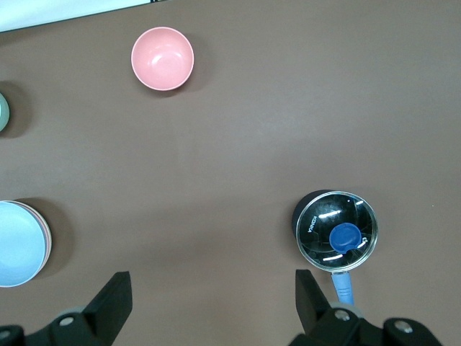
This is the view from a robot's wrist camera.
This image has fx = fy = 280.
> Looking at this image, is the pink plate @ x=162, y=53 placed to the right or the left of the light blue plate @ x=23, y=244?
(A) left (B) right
B
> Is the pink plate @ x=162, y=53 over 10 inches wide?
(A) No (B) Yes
A
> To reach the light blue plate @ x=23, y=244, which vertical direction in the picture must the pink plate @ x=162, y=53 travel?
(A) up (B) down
B
